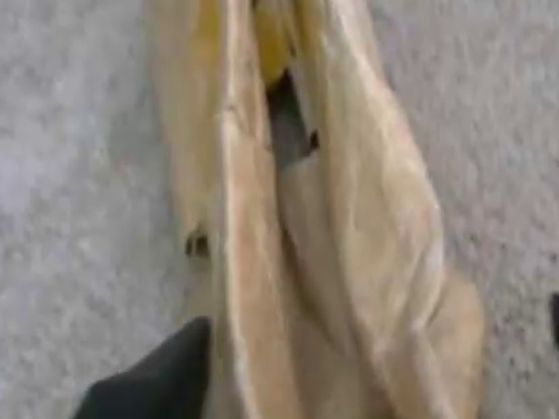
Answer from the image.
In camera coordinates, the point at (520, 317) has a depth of 15.8cm.
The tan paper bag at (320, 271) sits 13.1cm from the camera.
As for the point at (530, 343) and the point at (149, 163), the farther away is the point at (149, 163).
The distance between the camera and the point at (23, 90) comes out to 20.2cm.
